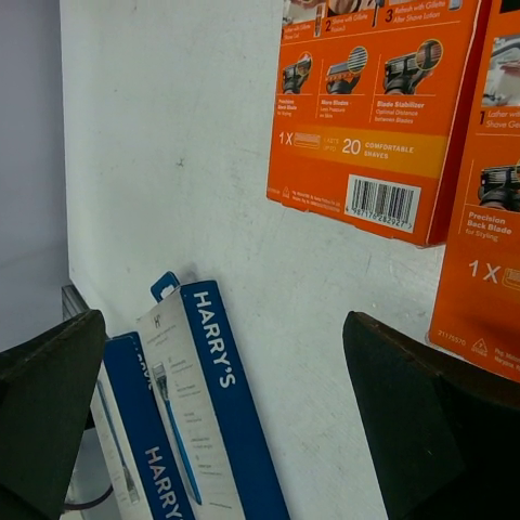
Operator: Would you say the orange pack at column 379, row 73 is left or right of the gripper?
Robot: Looks like right.
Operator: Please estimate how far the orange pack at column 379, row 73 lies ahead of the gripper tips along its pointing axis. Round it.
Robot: Approximately 0.08 m.
